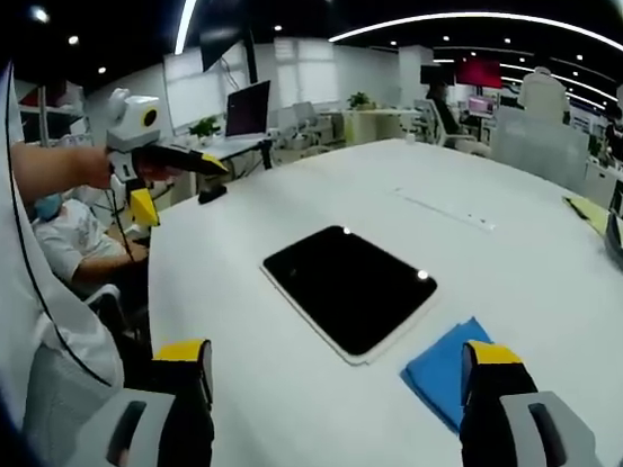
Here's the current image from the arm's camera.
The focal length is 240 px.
The real-world distance between pixel (429, 125) and the cloth seen at (454, 370) is approximately 453.5 centimeters.
The cloth seen at (454, 370) appears at a camera distance of 17.1 centimeters.
Along the optical axis, pixel (429, 125) lies beyond pixel (302, 425) by 347.0 centimeters.
In the real scene, pixel (444, 113) and pixel (506, 167) are separated by 141.2 centimeters, point to point.
Along the optical axis, pixel (506, 167) lies beyond pixel (172, 226) by 9.3 centimeters.
Between pixel (444, 113) and pixel (225, 55), the one closer to the camera is pixel (444, 113).
Pixel (238, 286) sits 34.4 centimeters from the camera.
Between pixel (302, 425) and pixel (238, 286), the distance is 22.7 centimeters.
